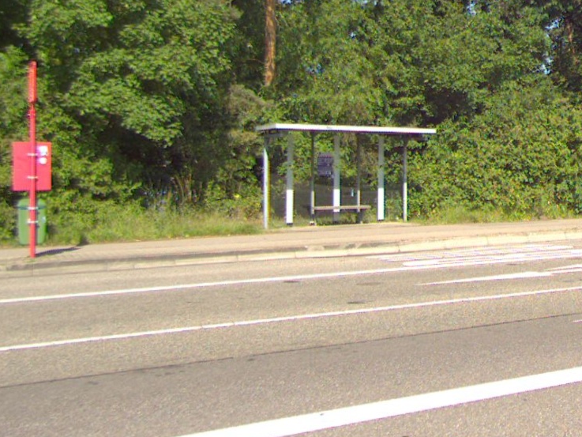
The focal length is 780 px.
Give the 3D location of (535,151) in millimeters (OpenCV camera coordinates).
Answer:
(7006, -1820, 21720)

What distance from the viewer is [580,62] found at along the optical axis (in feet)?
91.8

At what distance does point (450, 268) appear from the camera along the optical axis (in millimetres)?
10402

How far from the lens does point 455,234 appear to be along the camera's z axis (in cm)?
1517

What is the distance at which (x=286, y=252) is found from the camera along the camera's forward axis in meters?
13.9

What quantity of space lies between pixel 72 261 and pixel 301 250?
3587mm

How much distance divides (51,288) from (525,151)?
50.0 ft

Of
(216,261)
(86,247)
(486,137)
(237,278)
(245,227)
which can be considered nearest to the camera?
(237,278)

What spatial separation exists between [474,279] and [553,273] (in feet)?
3.46

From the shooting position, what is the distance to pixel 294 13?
25.5 m

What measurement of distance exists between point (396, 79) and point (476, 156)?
423 cm

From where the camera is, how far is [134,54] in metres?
18.0

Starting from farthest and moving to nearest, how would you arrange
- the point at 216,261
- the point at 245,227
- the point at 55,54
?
1. the point at 55,54
2. the point at 245,227
3. the point at 216,261

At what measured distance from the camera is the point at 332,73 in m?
24.7

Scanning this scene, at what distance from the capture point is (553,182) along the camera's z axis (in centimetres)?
2156

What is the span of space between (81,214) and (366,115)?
9115mm

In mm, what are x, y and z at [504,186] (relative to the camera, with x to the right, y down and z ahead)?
(5845, -786, 20936)

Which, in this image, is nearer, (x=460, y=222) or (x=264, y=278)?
(x=264, y=278)

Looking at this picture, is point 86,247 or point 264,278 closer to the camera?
point 264,278

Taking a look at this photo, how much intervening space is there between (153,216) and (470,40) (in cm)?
1254

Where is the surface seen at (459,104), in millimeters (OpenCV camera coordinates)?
(5149, -3360, 23550)

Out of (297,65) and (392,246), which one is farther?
(297,65)

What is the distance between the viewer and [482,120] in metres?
23.5
